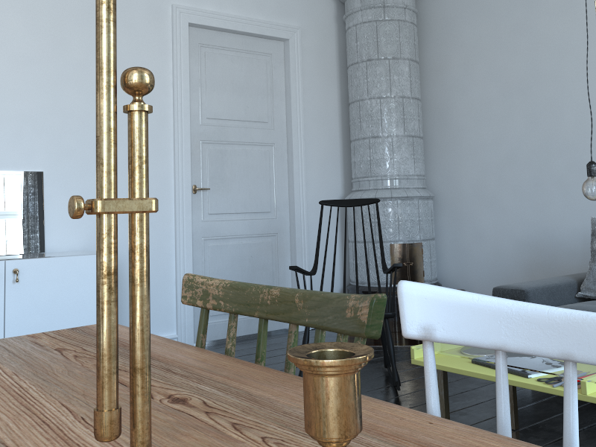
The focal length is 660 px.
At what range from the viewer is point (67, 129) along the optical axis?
165 inches

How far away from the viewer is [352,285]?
5.38 metres

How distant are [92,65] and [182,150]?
2.80 ft

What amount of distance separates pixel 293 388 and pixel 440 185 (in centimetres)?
482

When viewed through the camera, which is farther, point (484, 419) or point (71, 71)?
point (71, 71)

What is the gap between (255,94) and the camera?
5143 mm

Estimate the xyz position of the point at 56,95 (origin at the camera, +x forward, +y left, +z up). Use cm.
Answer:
(416, 155, 82)

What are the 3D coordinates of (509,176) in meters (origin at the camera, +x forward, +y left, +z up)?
(4.91, -1.59, 0.36)

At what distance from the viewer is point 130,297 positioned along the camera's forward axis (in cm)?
36

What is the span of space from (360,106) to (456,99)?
78cm

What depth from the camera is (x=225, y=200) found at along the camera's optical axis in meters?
4.98

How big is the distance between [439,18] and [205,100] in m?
2.10

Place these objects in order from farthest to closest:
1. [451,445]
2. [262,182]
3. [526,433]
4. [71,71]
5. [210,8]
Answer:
[262,182]
[210,8]
[71,71]
[526,433]
[451,445]

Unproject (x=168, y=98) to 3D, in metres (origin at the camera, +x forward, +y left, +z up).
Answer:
(4.63, 0.93, 0.89)

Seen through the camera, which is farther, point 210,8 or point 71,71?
point 210,8

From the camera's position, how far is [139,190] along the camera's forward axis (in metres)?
0.36

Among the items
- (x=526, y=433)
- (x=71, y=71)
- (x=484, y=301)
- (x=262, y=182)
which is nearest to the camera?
(x=484, y=301)

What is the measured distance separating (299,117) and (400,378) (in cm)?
238

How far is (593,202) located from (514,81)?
1.07 metres

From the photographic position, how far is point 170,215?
4.65 m

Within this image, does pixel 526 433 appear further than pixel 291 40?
No

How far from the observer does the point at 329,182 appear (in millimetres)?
5530

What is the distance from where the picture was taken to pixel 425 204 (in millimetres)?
5220
